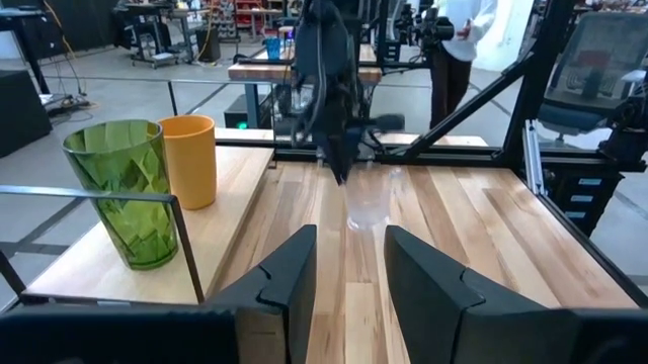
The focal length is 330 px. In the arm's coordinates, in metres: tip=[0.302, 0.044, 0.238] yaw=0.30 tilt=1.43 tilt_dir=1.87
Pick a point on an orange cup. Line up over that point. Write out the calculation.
Orange cup: pixel (185, 163)
Where the gripper would land: below the picture
Error right in the picture ≈ -0.198 m
Error up in the picture ≈ 0.311 m
Picture right, in the arm's axes = (cos(yaw), sin(yaw)) = (cos(0.30), sin(0.30)) = (0.955, 0.296)
Picture up, in the arm's axes = (-sin(yaw), cos(yaw)) = (-0.296, 0.955)
Move = error right × picture right + error up × picture up = -0.198 × (0.955, 0.296) + 0.311 × (-0.296, 0.955) = (-0.281, 0.238) m
Goal = tip + move = (0.302, 0.044) + (-0.281, 0.238) = (0.021, 0.282) m
Length of the move = √((-0.281)² + 0.238²) = 0.368 m
Lined up already (within 0.02 m)? 0.368 ≥ 0.02, so no
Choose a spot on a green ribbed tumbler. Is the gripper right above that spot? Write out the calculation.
Green ribbed tumbler: pixel (143, 232)
Where the gripper would land: below the picture
Error right in the picture ≈ -0.211 m
Error up in the picture ≈ 0.204 m
Picture right, in the arm's axes = (cos(yaw), sin(yaw)) = (cos(0.30), sin(0.30)) = (0.955, 0.296)
Picture up, in the arm's axes = (-sin(yaw), cos(yaw)) = (-0.296, 0.955)
Move = error right × picture right + error up × picture up = -0.211 × (0.955, 0.296) + 0.204 × (-0.296, 0.955) = (-0.262, 0.132) m
Goal = tip + move = (0.302, 0.044) + (-0.262, 0.132) = (0.040, 0.176) m
Length of the move = √((-0.262)² + 0.132²) = 0.293 m
Lined up (within 0.02 m)? 0.293 ≥ 0.02, so no
